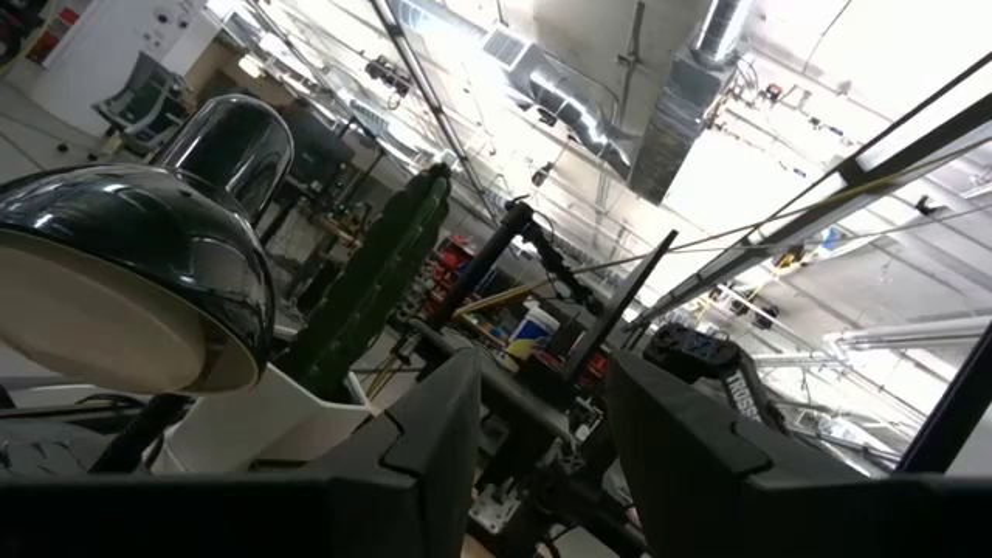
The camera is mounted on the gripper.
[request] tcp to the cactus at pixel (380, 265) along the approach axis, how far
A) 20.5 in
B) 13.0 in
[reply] B
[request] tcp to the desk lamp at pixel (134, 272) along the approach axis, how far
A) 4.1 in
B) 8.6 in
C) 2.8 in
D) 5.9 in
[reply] C
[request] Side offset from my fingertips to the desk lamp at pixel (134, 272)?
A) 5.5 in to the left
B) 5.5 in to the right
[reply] A
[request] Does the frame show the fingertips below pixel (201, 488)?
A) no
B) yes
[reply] A
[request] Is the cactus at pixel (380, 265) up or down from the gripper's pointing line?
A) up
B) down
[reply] B
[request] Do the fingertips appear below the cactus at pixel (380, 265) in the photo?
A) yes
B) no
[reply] A
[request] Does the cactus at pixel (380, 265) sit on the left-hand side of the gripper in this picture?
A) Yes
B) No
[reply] A
